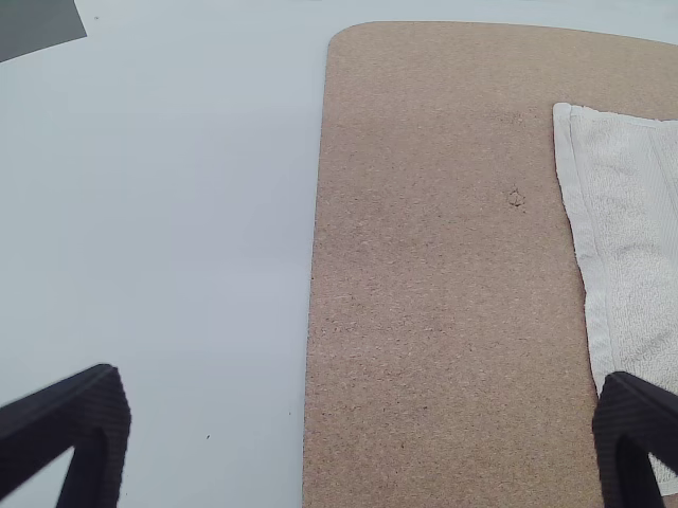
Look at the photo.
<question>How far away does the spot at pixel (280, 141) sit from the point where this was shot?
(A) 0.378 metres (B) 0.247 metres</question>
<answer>A</answer>
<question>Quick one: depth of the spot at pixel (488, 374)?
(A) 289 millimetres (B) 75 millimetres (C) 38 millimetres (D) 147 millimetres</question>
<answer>A</answer>
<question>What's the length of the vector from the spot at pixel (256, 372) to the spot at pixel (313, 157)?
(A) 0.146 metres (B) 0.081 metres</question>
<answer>A</answer>
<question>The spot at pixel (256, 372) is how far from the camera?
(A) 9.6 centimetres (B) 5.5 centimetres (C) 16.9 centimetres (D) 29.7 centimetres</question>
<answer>D</answer>
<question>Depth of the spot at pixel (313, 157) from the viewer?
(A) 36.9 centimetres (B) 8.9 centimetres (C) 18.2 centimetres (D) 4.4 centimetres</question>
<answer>A</answer>
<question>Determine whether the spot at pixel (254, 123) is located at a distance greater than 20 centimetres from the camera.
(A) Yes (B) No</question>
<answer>A</answer>
